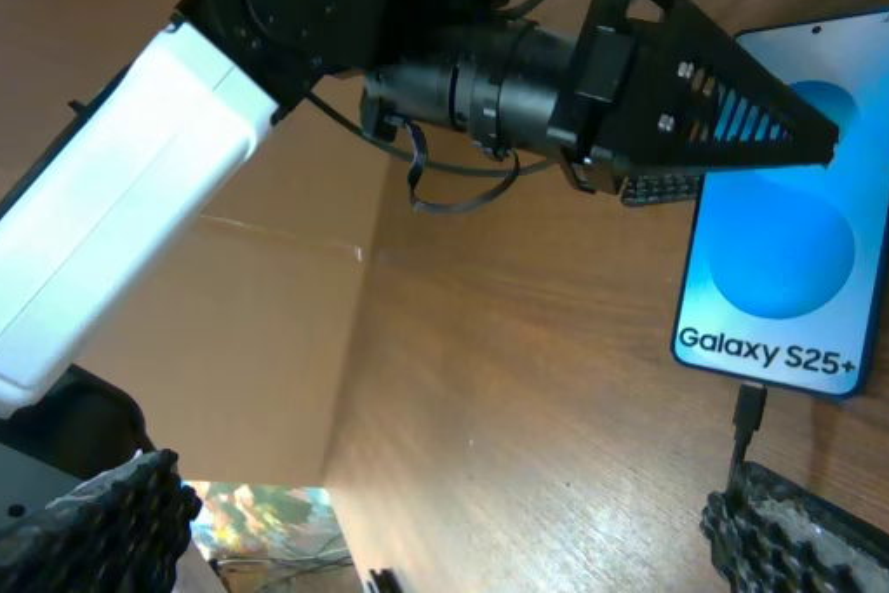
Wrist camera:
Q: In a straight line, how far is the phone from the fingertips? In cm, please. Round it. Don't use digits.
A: twenty-two centimetres
